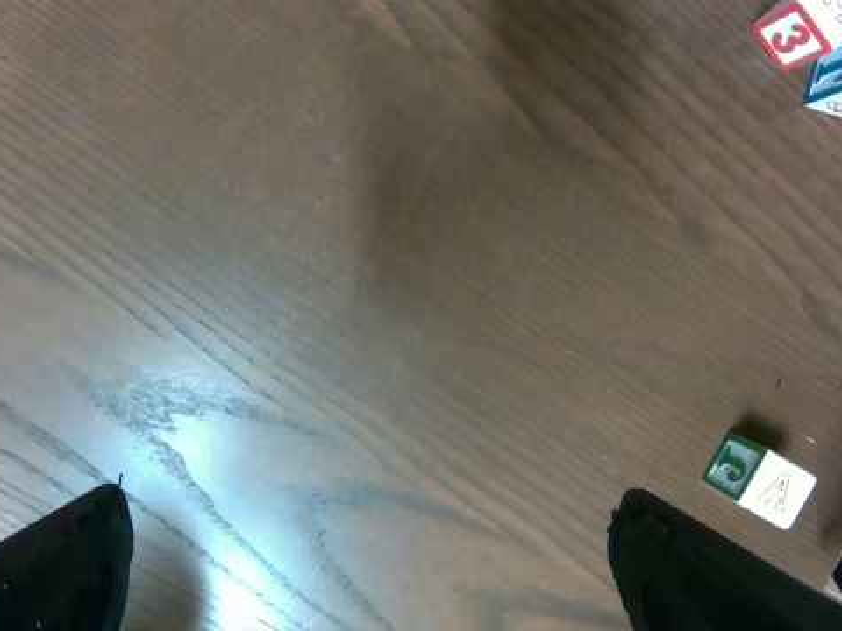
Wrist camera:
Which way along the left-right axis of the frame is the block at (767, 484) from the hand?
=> right
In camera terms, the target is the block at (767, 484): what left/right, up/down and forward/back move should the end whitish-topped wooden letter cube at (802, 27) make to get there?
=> 0.5 inches left, 8.5 inches down, 0.3 inches forward
